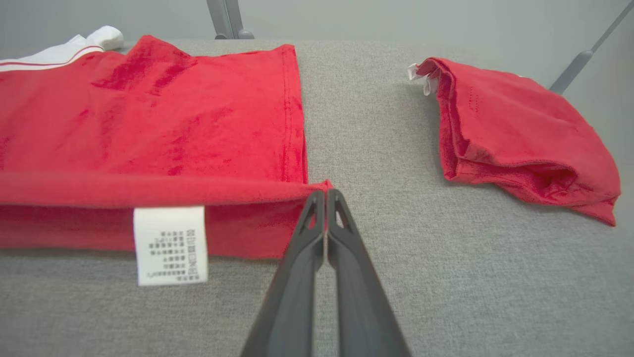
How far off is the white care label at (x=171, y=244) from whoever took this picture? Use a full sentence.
Looking through the camera, the white care label at (x=171, y=244) is about 0.093 m away.

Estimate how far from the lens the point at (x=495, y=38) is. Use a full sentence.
Measured from the camera, the point at (x=495, y=38) is 0.627 m away.

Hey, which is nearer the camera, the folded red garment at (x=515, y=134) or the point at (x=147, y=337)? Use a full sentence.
Between the folded red garment at (x=515, y=134) and the point at (x=147, y=337), the one closer to the camera is the point at (x=147, y=337).

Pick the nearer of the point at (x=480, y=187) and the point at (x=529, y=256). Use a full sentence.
Of the point at (x=480, y=187) and the point at (x=529, y=256), nearest the camera position is the point at (x=529, y=256).

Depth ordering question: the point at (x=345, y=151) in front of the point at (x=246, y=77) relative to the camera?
yes

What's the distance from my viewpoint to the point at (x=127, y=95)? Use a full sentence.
The distance between the lens and the point at (x=127, y=95) is 0.237 m.

